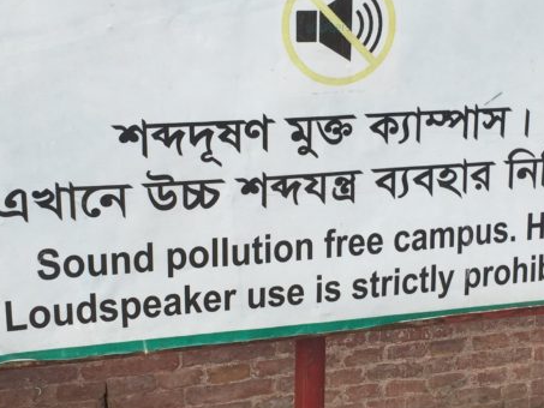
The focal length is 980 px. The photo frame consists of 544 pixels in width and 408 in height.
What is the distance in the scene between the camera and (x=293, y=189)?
174 centimetres

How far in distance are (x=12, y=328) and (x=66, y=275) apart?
5.0 inches

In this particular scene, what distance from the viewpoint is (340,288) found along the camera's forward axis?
1803 mm

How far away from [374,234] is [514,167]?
0.31 metres

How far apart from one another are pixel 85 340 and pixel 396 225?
0.59 m

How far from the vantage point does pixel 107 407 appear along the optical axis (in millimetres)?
2922

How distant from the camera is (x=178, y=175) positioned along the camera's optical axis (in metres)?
1.69

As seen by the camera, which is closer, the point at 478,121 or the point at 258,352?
the point at 478,121

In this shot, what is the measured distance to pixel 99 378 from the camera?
288 centimetres

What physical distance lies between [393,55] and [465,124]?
20 cm

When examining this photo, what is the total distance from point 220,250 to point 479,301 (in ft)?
1.75

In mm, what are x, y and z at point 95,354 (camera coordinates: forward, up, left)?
(1728, -263, 306)

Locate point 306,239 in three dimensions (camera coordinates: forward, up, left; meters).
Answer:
(1.77, -0.06, -0.06)

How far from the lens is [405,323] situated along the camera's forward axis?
6.14ft

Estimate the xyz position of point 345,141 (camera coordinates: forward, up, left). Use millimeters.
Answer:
(1742, 113, -132)

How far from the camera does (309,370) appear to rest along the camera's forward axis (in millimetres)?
1902

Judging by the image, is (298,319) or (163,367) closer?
(298,319)

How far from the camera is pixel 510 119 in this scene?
1.83 meters

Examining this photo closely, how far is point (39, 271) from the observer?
1672 millimetres

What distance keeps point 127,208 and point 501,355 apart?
75.9 inches

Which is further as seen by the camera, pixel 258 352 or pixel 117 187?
pixel 258 352
